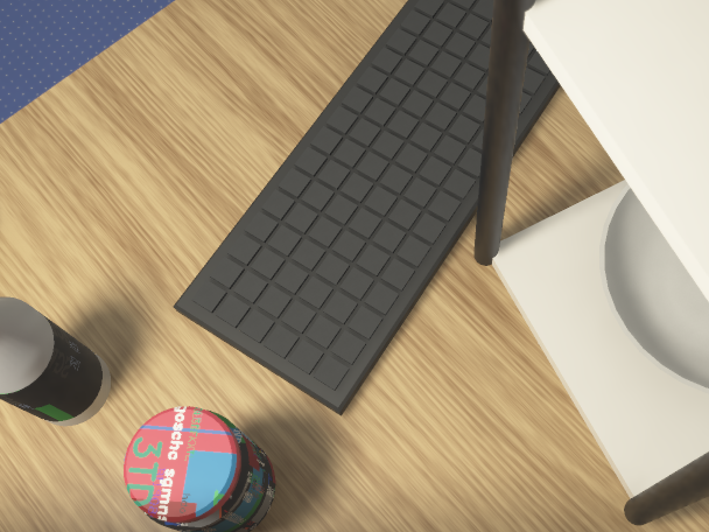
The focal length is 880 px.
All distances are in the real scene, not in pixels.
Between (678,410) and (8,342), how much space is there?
37.9cm

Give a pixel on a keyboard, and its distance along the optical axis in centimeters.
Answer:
(367, 196), 58.9 centimeters

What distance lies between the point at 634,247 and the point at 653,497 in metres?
0.171

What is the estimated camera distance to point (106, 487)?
550 mm

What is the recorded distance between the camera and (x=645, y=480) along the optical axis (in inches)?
19.99

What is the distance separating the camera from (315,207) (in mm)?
587

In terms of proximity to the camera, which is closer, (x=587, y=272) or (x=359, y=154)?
(x=587, y=272)

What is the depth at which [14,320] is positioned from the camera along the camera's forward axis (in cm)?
46.6

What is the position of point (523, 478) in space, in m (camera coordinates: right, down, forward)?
(0.102, 0.129, 0.526)

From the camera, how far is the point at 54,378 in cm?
50.1

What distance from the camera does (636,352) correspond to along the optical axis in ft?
1.757

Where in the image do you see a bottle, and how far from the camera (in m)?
[16,355], 0.466 m

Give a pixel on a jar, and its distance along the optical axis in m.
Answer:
(198,474), 0.444 m

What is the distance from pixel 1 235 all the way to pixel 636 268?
1.398 ft

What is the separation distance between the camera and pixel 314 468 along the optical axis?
1.776ft

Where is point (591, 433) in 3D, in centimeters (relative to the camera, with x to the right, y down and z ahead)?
(14.6, 10.3, 53.1)

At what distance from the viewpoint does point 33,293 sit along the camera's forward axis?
0.602 m

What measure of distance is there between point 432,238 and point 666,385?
17.3 centimetres
